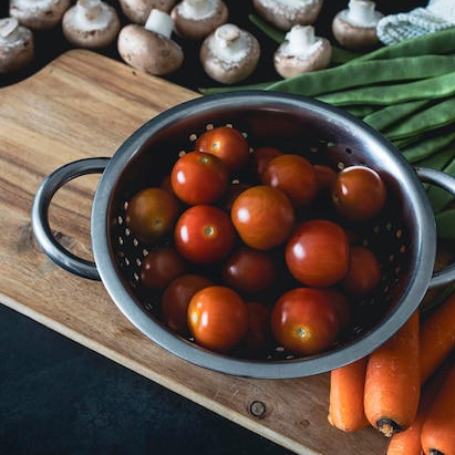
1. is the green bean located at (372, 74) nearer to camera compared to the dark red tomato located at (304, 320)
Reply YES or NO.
NO.
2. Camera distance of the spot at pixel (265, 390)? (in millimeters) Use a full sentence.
The estimated depth of the spot at pixel (265, 390) from the camera is 562 millimeters.
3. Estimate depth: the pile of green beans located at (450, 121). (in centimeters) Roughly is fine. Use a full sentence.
The pile of green beans located at (450, 121) lies at roughly 63 centimeters from the camera.
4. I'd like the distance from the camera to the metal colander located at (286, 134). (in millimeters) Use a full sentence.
The metal colander located at (286, 134) is at a depth of 569 millimeters.
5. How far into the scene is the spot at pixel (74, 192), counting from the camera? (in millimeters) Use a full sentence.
The depth of the spot at pixel (74, 192) is 621 millimeters.
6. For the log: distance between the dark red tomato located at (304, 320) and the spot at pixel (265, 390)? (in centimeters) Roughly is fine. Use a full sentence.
The distance separating the dark red tomato located at (304, 320) and the spot at pixel (265, 390) is roughly 7 centimeters.
